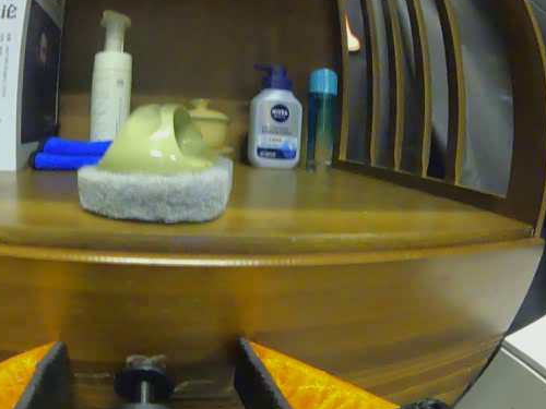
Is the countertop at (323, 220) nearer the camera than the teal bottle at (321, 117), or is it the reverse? The countertop
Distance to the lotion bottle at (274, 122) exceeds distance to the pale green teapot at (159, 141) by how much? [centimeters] 24.8 centimeters
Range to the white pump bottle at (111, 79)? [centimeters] 31.7 centimeters
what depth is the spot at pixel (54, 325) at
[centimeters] 11.2 centimeters
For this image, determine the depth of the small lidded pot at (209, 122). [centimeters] 36.8 centimeters
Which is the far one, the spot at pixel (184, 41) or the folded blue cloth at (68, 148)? The spot at pixel (184, 41)
